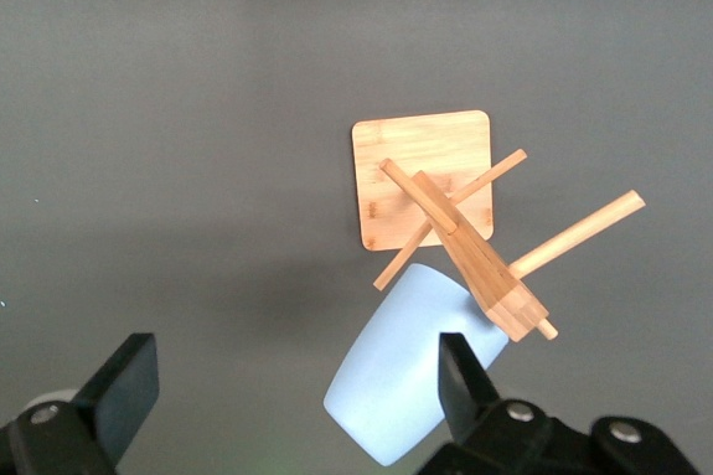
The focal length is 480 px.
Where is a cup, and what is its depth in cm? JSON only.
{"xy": [397, 378], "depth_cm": 27.6}
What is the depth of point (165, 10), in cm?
56.2
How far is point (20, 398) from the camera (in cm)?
66.8
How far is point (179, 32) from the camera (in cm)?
56.7
